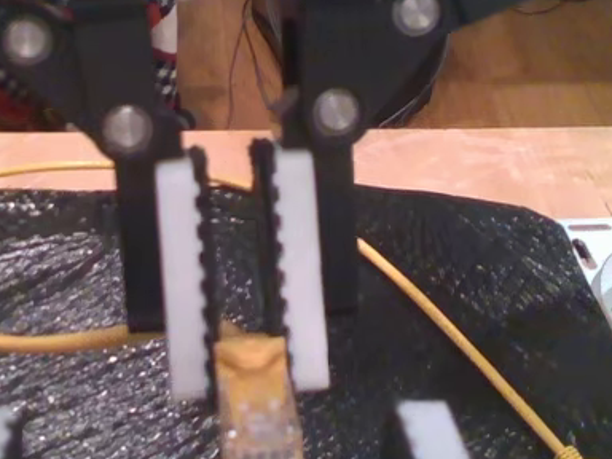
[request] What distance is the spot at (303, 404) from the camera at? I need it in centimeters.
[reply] About 48.7 centimeters from the camera.
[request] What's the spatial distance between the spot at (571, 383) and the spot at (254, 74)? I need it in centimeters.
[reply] Straight line: 170.3 centimeters.
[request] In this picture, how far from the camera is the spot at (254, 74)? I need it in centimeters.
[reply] 215.0 centimeters, roughly.
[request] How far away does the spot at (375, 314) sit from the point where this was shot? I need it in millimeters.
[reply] The camera is 536 millimeters from the spot at (375, 314).
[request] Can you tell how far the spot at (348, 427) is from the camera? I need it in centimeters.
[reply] 47.9 centimeters or so.
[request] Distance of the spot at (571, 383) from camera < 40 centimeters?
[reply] no
